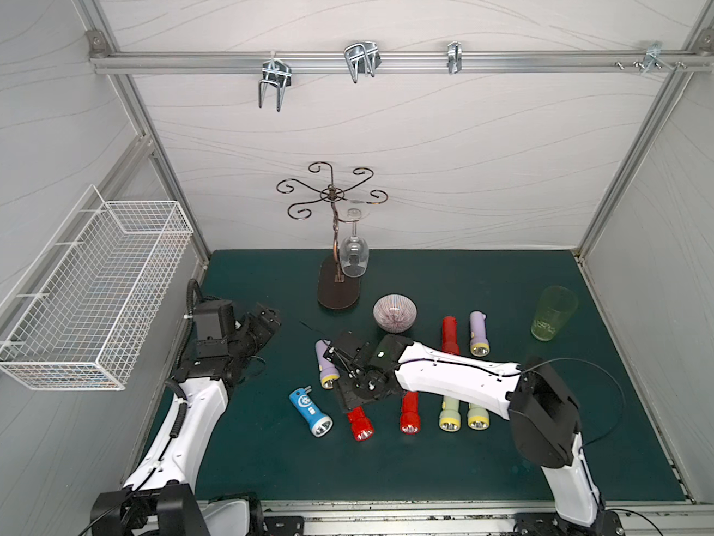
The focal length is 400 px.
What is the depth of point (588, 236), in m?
1.212
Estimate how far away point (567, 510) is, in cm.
63.4
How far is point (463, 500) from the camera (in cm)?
81.9
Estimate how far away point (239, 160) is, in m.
1.014
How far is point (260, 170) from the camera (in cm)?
104.7
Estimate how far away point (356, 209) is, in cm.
85.7
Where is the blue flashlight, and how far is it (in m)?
(319, 425), 0.854 m
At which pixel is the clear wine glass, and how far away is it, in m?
(353, 253), 0.950 m
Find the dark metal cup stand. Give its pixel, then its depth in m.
(336, 197), 0.919 m
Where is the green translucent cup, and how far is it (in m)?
(558, 301), 0.984 m
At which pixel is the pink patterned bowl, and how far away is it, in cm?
(395, 311), 107.4 cm
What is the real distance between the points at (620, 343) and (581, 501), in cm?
63.1
